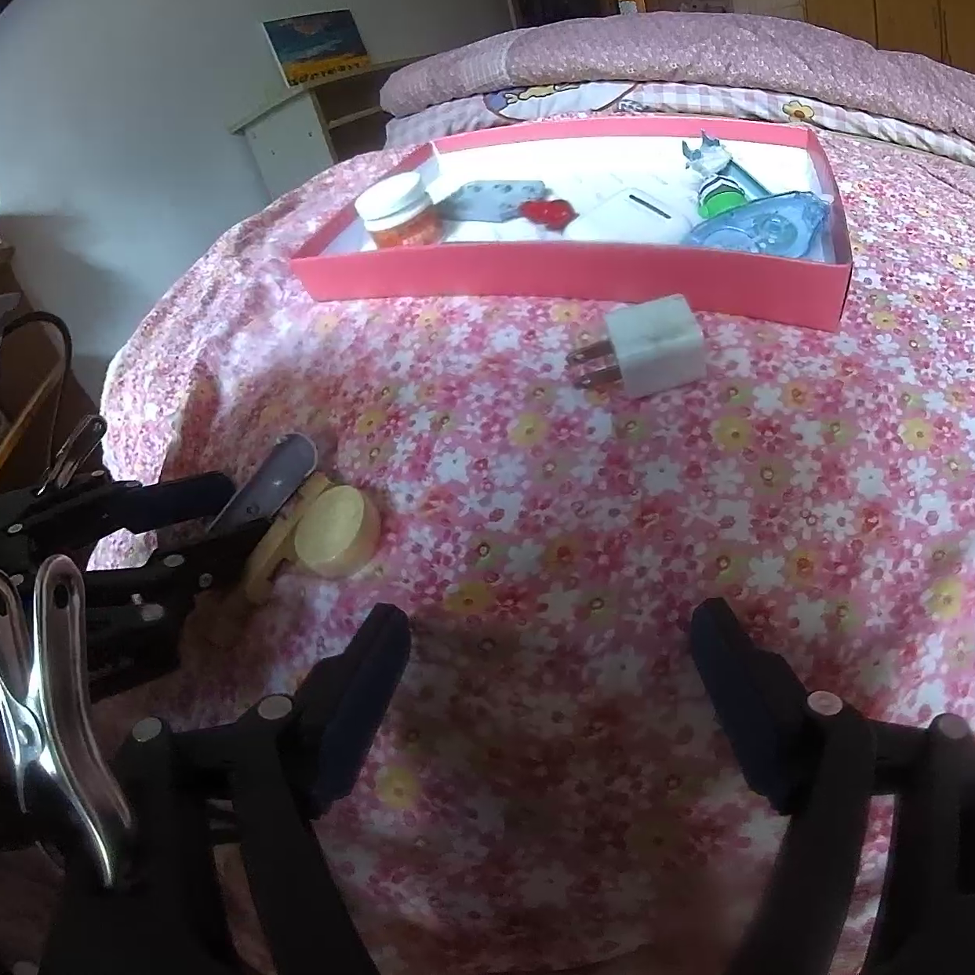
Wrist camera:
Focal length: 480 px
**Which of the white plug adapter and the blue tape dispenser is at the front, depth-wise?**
The white plug adapter

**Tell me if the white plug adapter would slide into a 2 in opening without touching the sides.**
Yes

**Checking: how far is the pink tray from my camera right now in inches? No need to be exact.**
About 7 in

